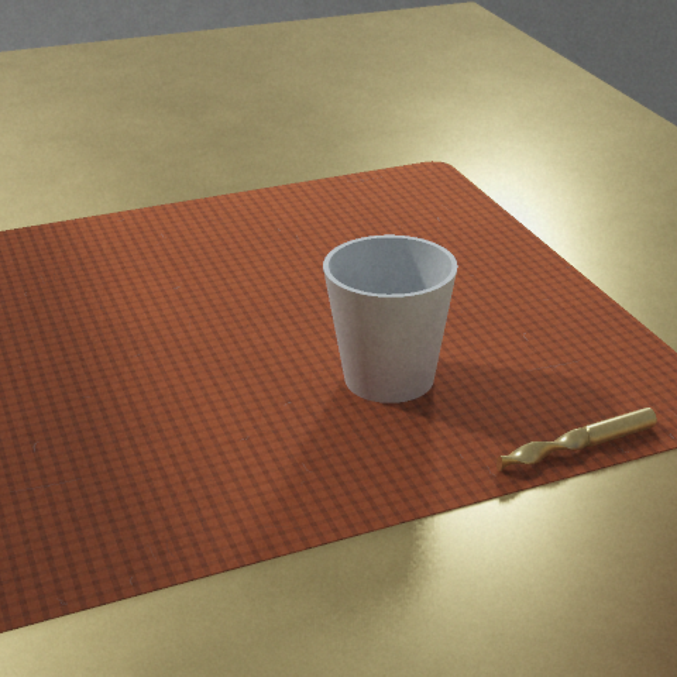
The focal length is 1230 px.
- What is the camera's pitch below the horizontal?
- 31 deg
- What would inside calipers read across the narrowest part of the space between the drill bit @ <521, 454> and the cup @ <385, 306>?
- 7.6 centimeters
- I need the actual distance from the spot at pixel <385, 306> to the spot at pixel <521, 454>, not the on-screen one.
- 10.7 centimeters
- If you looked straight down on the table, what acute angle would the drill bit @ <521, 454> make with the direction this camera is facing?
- 66 deg
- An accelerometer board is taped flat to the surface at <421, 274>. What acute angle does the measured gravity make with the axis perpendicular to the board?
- 81 deg
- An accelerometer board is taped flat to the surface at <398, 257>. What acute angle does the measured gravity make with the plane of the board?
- 9 deg
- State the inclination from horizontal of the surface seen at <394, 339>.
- 81 deg
